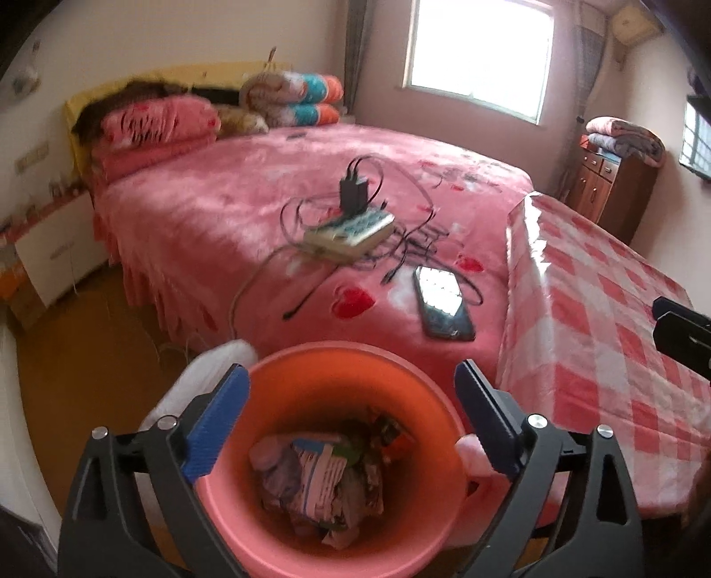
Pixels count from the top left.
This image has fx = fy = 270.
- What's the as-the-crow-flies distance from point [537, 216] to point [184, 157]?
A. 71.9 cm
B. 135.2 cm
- B.
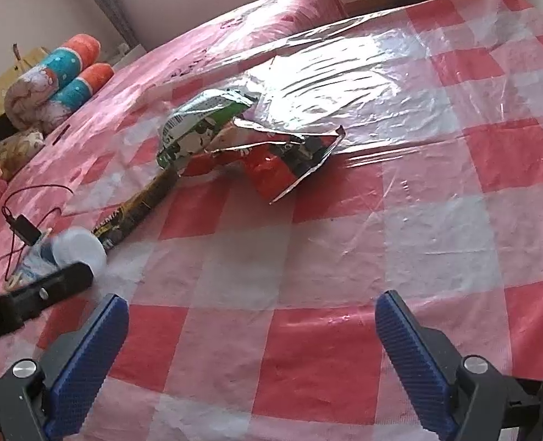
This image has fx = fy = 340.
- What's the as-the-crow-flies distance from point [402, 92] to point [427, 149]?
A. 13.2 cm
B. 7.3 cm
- B.
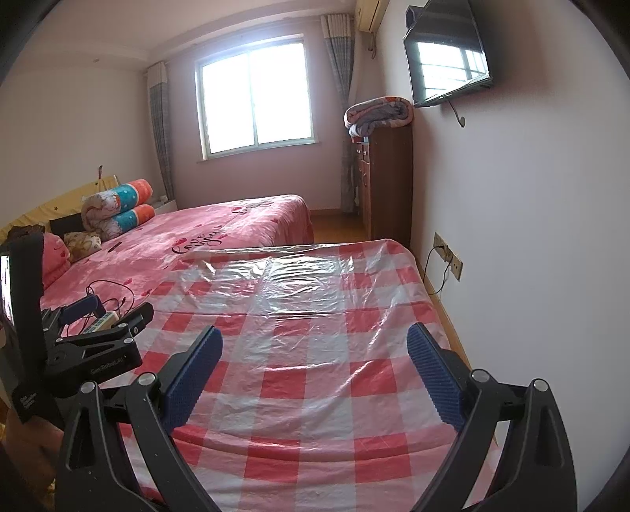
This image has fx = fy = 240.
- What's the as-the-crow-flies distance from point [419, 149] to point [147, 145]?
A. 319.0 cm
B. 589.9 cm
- A.
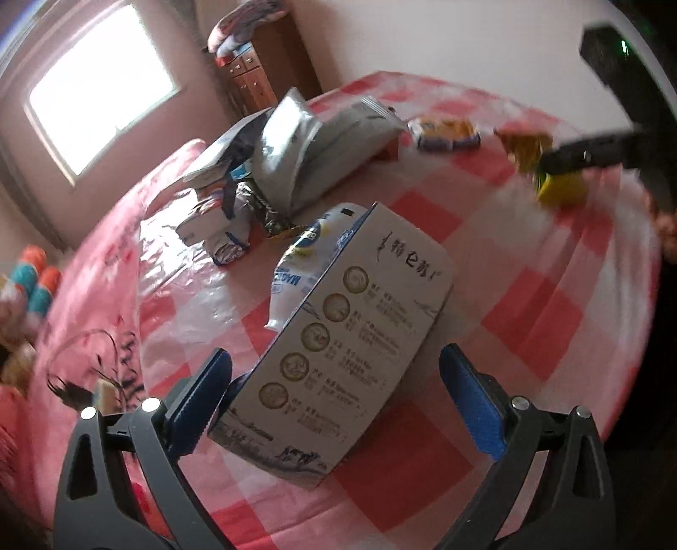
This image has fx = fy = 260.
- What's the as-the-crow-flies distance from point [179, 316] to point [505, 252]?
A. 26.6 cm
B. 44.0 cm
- A.
